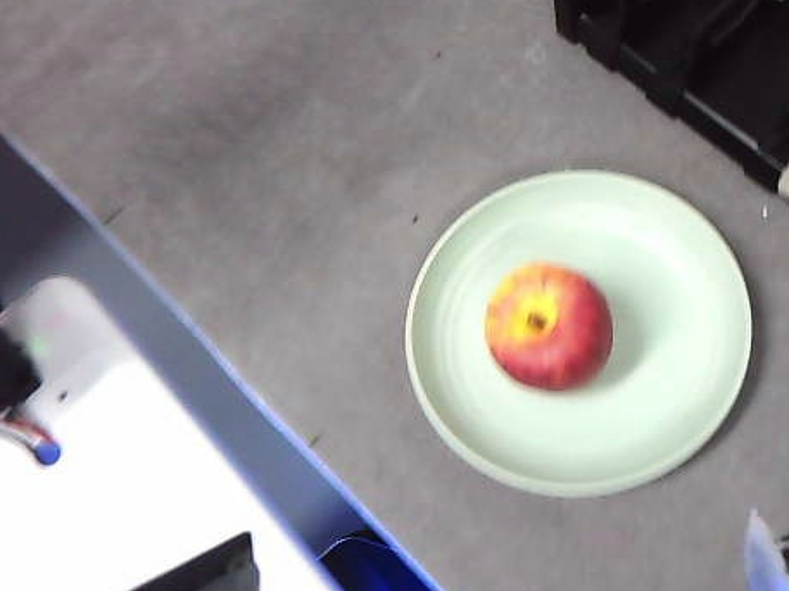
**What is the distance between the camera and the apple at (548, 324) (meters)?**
about 0.405 meters

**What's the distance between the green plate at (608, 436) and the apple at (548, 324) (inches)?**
about 3.3 inches

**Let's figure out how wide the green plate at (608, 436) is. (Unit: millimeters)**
about 198 millimeters

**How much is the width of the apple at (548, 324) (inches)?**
about 2.7 inches

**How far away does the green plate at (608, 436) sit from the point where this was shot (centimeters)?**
about 45.0 centimeters

